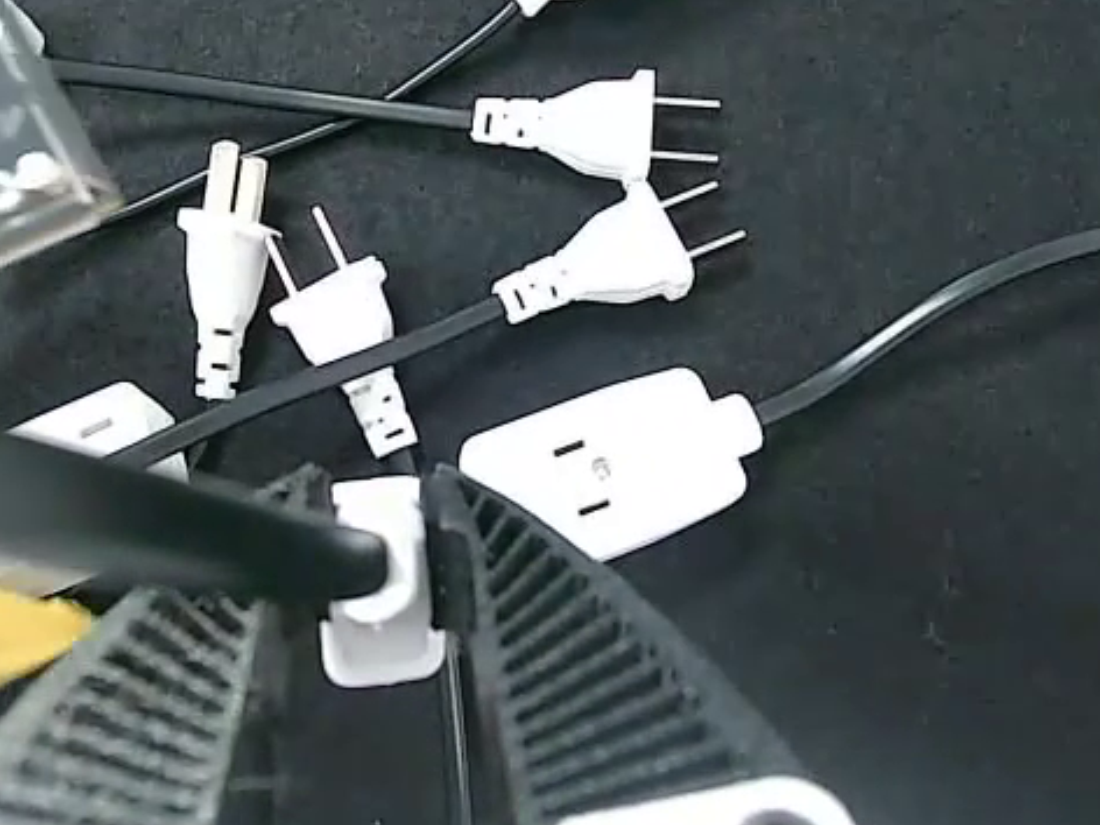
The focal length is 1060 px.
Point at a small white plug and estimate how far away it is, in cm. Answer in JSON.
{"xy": [227, 234], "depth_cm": 21.9}
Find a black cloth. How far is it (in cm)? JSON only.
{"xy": [942, 19], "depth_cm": 23.5}
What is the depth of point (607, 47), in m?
0.240
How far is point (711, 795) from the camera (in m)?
0.082
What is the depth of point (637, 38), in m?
0.240
